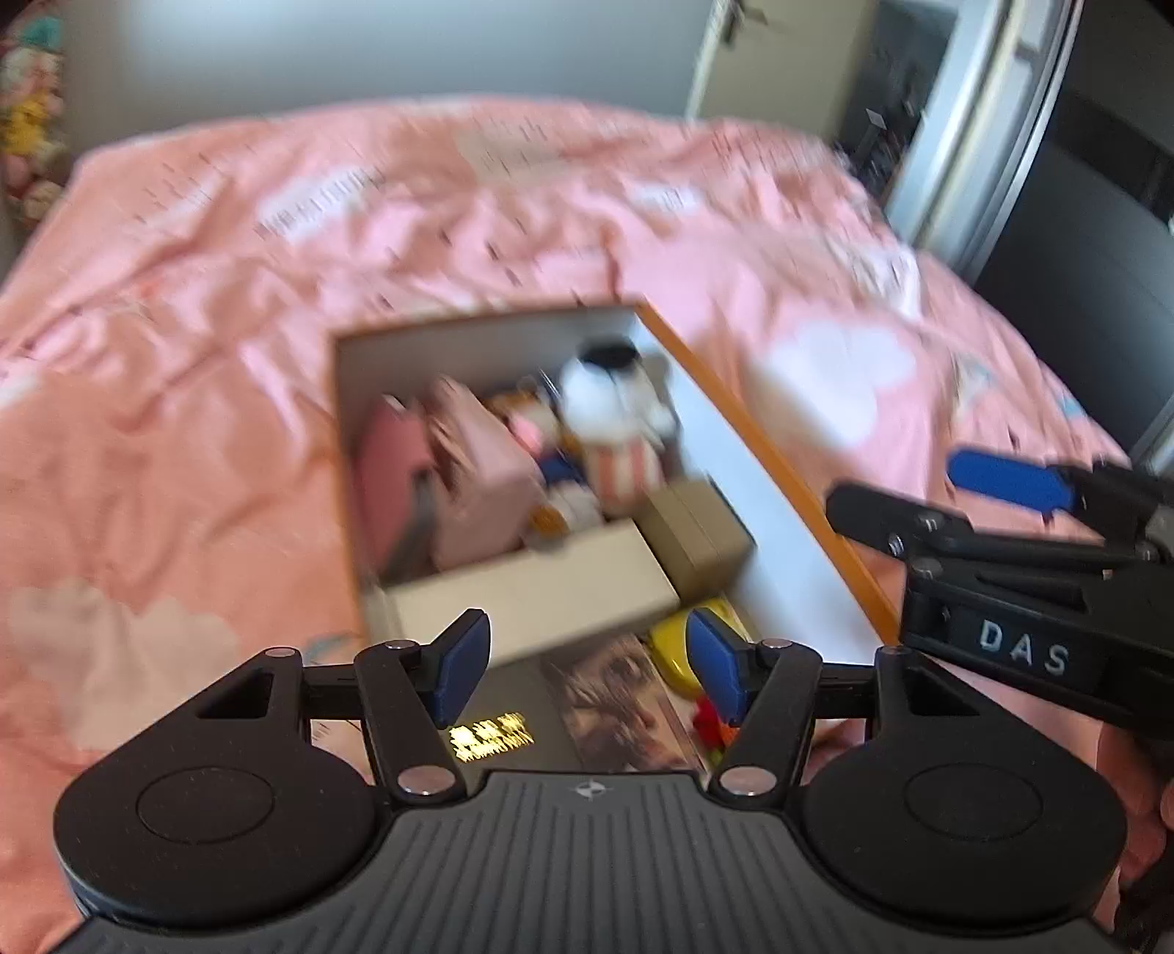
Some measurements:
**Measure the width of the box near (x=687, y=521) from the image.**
5.2 cm

